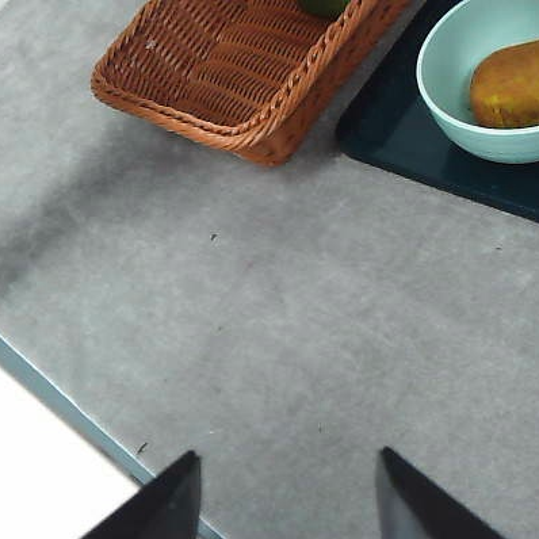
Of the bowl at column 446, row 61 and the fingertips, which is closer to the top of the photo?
The bowl at column 446, row 61.
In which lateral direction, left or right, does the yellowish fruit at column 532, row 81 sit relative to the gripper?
Right.
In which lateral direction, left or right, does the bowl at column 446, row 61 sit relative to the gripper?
Right.
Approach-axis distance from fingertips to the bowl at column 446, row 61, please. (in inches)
Approx. 12.0 inches.
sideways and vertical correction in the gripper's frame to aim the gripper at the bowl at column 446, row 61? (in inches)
Right by 3.9 inches, up by 3.4 inches.
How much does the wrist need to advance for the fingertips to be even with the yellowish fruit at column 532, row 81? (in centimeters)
Approx. 26.1 centimeters.
